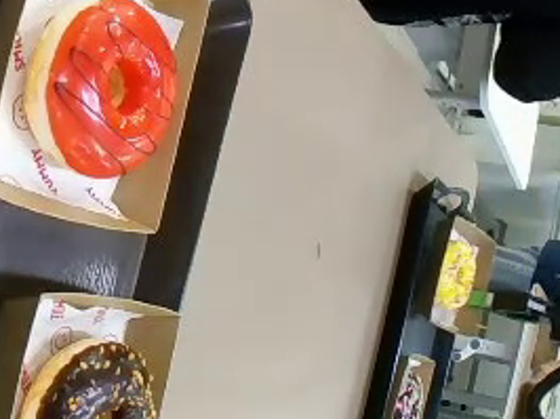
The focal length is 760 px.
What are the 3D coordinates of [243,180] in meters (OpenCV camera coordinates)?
(-0.028, -0.023, 0.589)

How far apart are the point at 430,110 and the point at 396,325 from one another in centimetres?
28.8

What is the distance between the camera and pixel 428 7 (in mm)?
909

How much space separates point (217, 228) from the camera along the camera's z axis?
56.7cm

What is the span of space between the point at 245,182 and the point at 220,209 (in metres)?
0.041

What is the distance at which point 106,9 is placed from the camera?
365mm

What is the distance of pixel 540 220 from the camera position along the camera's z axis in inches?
165.39

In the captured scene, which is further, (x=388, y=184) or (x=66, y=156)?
(x=388, y=184)

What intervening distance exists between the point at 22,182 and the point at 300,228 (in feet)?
1.214

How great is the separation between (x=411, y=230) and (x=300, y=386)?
0.946ft

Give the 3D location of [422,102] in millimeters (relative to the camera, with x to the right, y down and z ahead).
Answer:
(180, -138, 955)

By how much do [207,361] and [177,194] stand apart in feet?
0.518

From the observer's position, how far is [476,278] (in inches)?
44.42

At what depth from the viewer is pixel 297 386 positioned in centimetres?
73.6

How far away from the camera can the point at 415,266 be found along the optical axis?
92.5 centimetres

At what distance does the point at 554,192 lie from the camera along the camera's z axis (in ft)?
13.706

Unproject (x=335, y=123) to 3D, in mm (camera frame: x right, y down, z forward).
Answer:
(54, -84, 733)

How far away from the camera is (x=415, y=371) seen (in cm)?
97.8

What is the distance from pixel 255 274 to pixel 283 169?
0.093 metres
